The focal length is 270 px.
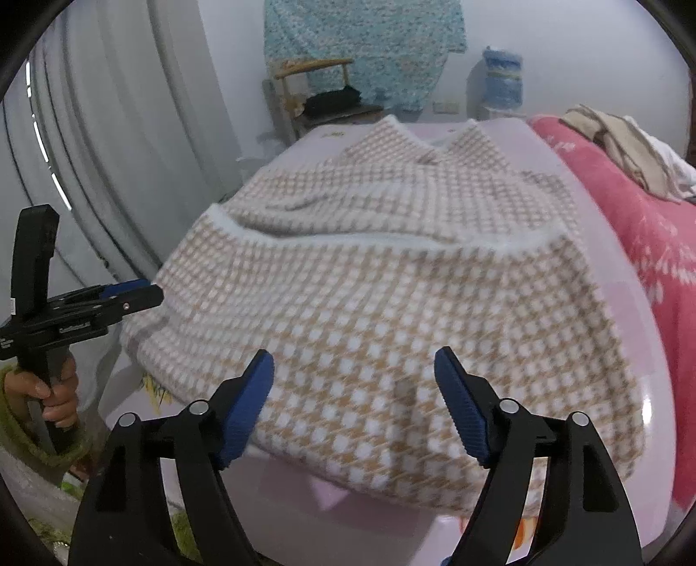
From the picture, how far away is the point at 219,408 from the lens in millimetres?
71

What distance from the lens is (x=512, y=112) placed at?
44.63 inches

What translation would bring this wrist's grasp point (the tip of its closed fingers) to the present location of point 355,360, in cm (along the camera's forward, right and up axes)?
(1.0, -0.1, -0.3)

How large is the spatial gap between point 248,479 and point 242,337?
9.7 centimetres

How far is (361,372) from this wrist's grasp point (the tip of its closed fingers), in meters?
0.010

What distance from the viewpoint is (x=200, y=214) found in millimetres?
1343

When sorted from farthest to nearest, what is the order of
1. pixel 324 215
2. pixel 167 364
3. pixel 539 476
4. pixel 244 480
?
pixel 324 215
pixel 167 364
pixel 244 480
pixel 539 476

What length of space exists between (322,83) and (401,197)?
1772 millimetres

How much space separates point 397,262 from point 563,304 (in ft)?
0.403

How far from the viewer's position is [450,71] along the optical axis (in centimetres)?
121.9

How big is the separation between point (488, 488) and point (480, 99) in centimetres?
195.8

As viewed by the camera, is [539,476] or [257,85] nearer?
[539,476]

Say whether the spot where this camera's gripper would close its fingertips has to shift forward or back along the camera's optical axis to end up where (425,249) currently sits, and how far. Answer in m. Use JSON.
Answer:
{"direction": "forward", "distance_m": 0.060}

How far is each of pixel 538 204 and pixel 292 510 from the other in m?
0.326

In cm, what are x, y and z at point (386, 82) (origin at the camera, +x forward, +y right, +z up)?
(136.9, 20.6, 132.6)

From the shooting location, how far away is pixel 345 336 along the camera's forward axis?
0.489 feet

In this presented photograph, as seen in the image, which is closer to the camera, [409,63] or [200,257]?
[200,257]

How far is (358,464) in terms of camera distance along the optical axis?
0.332ft

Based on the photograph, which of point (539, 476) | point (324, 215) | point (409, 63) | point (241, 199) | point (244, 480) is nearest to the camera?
point (539, 476)

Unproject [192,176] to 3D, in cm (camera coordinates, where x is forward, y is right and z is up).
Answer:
(124.0, -93.4, 62.7)

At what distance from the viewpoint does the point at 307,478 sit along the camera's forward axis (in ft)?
0.412

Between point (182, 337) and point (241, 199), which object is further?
point (241, 199)

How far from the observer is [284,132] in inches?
65.05

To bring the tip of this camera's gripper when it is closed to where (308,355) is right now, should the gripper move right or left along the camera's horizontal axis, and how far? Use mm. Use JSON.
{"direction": "left", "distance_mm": 27}

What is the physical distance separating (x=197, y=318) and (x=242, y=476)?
137 mm

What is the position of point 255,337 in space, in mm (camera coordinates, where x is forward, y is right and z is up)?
(160, -63, -33)

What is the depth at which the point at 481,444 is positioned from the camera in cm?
6.1
